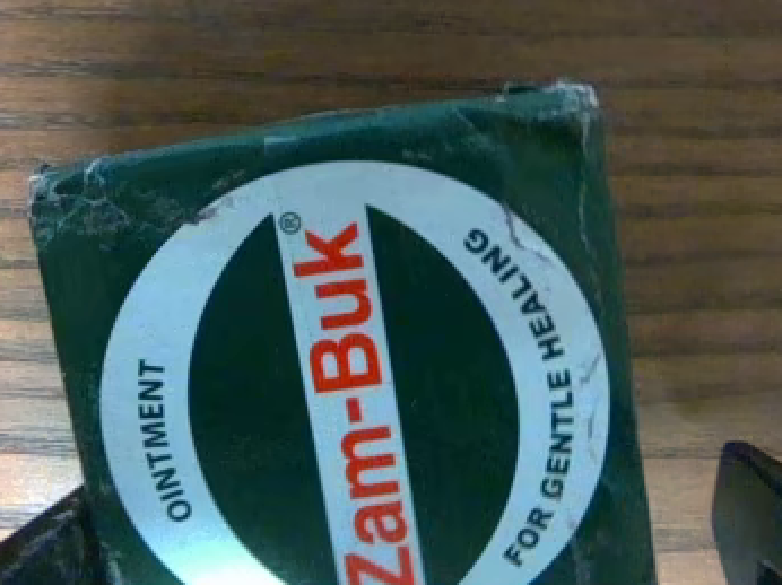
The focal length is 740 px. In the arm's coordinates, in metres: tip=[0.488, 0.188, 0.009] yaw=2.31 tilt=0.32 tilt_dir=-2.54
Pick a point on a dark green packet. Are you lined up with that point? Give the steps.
Dark green packet: at (331, 276)
Spot straight below the gripper: (400, 527)
Gap right in the image ≈ -0.007 m
Gap up in the image ≈ 0.035 m
Image right, in the arm's axes = (cos(yaw), sin(yaw)) = (cos(2.31), sin(2.31)) = (-0.674, 0.739)
Image up, in the arm's axes = (-sin(yaw), cos(yaw)) = (-0.739, -0.674)
Move = gap right × image right + gap up × image up = -0.007 × (-0.674, 0.739) + 0.035 × (-0.739, -0.674) = (-0.021, -0.029) m
New position = tip + move = (0.488, 0.188) + (-0.021, -0.029) = (0.467, 0.159) m
Length of the move = √((-0.021)² + (-0.029)²) = 0.036 m
Lined up (within 0.02 m)? 0.036 ≥ 0.02, so no
